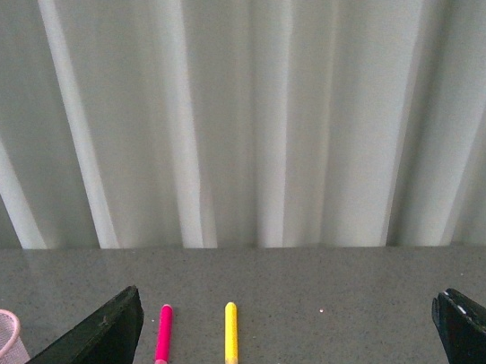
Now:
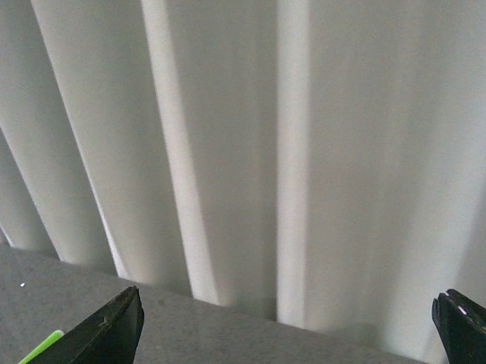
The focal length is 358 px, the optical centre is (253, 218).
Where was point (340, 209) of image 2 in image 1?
[119, 140]
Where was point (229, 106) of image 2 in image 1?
[15, 68]
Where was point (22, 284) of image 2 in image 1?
out of view
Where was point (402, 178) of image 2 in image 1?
[158, 114]
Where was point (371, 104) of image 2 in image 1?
[120, 60]
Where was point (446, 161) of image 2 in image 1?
[172, 93]
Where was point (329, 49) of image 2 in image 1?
[75, 19]
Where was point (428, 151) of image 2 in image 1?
[164, 90]
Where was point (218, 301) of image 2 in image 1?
[44, 243]
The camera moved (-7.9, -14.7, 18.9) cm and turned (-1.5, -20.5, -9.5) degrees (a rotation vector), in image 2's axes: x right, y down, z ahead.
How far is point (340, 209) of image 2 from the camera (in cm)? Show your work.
Match in image 1: (119, 140)
Lens distortion: small
With the camera's turn undone = (119, 140) rotated by (1.5, 20.5, 9.5) degrees = (266, 125)
Parallax in y = 125 - 209 = -84 px
Pixels from centre = 125 - 218 = -93 px
Depth = (focal length × move down - pixels from centre × move ahead) / parallax = (358 × (-14.7) - (-93) × 18.9) / (-84) = (-5262.6 - (-1757.7)) / (-84) = -3504.9 / (-84) = 41.7 cm
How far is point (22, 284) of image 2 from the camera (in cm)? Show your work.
Match in image 1: out of view, so can't triangulate
Estimated depth ≈ 61.5 cm
